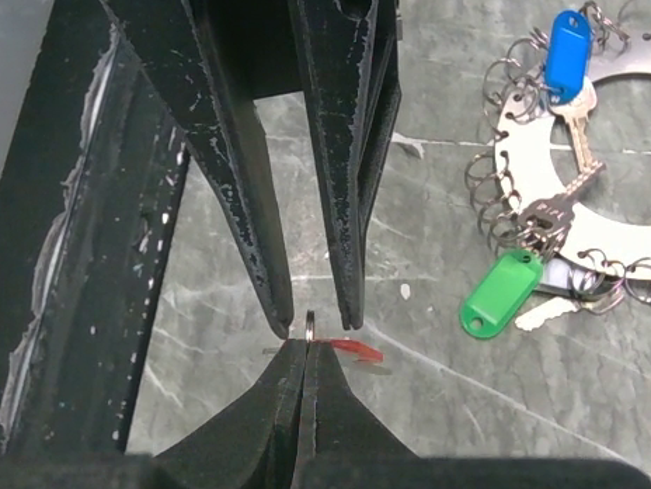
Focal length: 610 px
[request] Cropping away the half of the image with the green tag seen at <490, 308>, which half would be kept, right or left?
[reply] Left
[request] For someone facing the lens head-on, which arm, left or right, would have to reach across their body to touch the green tag seen at <490, 308>?
[reply] Right
